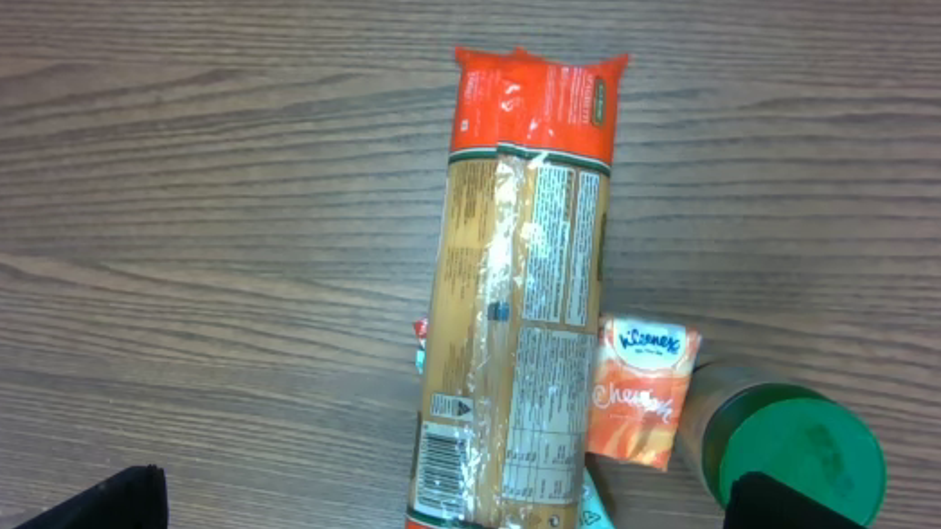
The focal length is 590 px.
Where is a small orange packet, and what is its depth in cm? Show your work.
Position in the image: (645, 351)
Opposite edges: (617, 457), (652, 323)
Apparent size = √((652 − 617)² + (457 − 323)²) = 138 px
True size ≈ 7.2 cm
Distance = focal length × true size / apparent size = 590 × 7.2 / 138 = 30.8 cm
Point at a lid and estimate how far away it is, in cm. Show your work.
Position in the image: (805, 441)
Opposite edges: (728, 445), (884, 467)
Apparent size = √((884 − 728)² + (467 − 445)²) = 158 px
True size ≈ 6.0 cm
Distance = focal length × true size / apparent size = 590 × 6.0 / 158 = 22.4 cm
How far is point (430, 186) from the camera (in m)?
0.33
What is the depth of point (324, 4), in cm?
33.0
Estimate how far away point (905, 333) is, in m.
0.30
